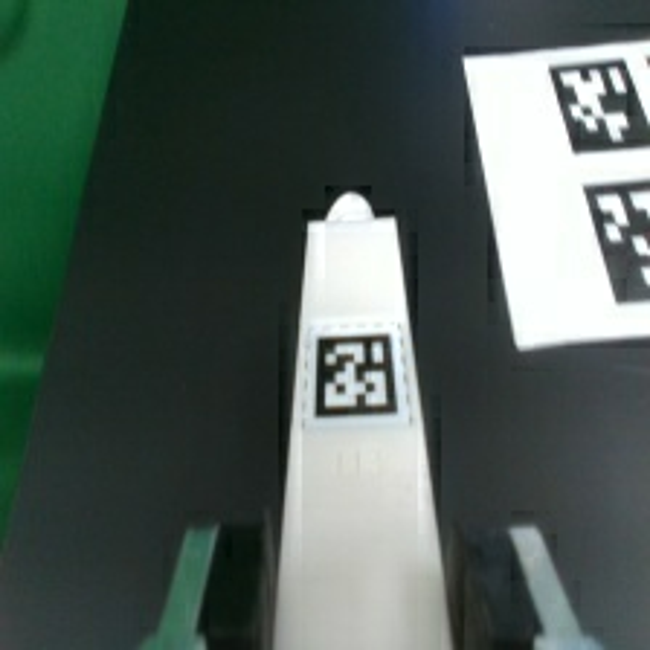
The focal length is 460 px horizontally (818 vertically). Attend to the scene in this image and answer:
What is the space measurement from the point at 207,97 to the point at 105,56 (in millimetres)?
422

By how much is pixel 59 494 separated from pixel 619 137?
1.032 ft

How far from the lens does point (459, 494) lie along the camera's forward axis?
19.7cm

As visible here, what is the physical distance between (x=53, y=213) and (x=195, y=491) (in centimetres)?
59.6

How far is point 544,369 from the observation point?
0.707ft

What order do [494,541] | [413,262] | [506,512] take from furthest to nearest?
1. [413,262]
2. [506,512]
3. [494,541]

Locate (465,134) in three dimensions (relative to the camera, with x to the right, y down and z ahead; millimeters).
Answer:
(82, -63, 276)

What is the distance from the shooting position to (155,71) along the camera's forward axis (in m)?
0.318

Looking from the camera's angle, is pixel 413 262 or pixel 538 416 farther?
pixel 413 262

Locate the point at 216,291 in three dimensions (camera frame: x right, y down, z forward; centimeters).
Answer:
(-6.1, -0.8, 24.5)

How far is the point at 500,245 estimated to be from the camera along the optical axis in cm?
24.4

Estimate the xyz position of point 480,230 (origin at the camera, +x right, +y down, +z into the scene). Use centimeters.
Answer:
(8.1, -2.7, 24.8)

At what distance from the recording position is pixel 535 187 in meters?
0.257

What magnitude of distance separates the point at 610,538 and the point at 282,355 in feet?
0.489

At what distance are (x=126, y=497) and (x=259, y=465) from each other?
0.197 feet

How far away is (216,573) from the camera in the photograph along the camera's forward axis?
0.079 meters

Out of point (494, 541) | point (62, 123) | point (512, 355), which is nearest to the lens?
point (494, 541)

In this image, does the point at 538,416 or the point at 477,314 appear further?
the point at 477,314

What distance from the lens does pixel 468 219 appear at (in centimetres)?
25.2

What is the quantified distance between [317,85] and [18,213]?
1.947 feet

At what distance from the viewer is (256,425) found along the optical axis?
0.215 metres

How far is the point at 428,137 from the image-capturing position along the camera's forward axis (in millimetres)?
278
